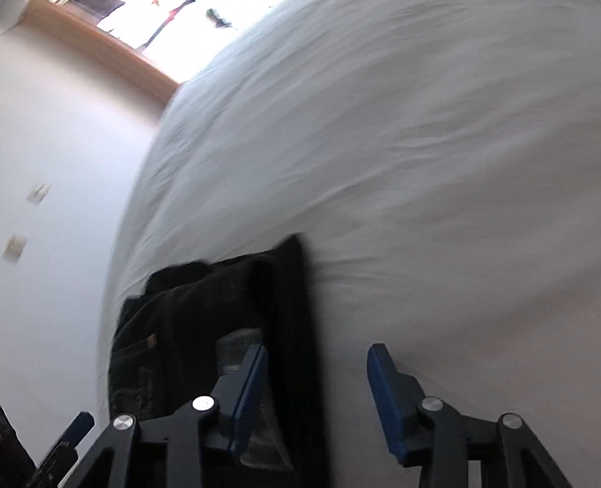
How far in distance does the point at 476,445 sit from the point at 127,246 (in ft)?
1.829

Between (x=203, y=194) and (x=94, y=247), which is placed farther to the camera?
(x=94, y=247)

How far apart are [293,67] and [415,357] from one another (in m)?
0.396

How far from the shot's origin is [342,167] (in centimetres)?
20.2

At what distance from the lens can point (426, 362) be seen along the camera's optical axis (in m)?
0.113

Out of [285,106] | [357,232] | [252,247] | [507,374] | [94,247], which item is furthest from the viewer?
[94,247]

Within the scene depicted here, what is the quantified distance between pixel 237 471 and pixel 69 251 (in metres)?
1.486

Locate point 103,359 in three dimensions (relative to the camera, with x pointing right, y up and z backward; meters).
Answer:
(-0.332, -0.179, -0.365)

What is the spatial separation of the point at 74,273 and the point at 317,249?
1.431m

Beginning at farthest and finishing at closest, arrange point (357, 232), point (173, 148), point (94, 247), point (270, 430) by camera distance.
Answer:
point (94, 247), point (173, 148), point (357, 232), point (270, 430)

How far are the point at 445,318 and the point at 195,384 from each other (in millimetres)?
156

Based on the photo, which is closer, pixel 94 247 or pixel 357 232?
pixel 357 232

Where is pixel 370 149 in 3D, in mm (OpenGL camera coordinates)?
(49, 68, -194)

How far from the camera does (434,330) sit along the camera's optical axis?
0.386ft

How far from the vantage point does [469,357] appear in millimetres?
102

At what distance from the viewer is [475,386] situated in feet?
0.309

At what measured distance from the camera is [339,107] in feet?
0.790

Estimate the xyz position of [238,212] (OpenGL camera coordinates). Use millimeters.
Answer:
(-56, 30, -259)

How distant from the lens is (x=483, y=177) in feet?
0.436

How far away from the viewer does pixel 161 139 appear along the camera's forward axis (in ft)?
2.297

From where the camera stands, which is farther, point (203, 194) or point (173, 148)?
point (173, 148)

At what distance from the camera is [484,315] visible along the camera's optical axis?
0.106m
